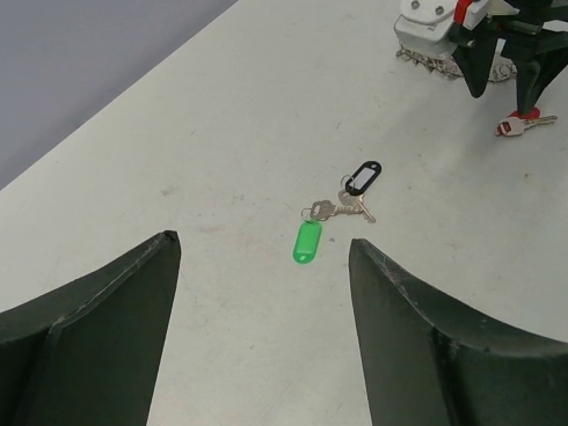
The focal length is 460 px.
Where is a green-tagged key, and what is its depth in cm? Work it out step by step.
Position in the image: (308, 235)
Edge pixels: (301, 263), (313, 221)
Size in the image = sqrt((313 - 301)^2 + (263 - 221)^2) = 44 px
True size: about 4.4 cm
Depth = focal length * true size / size in the image = 460 * 4.4 / 44 = 46.0 cm
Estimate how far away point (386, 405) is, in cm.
9.6
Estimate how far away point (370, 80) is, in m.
0.574
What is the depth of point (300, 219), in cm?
46.6
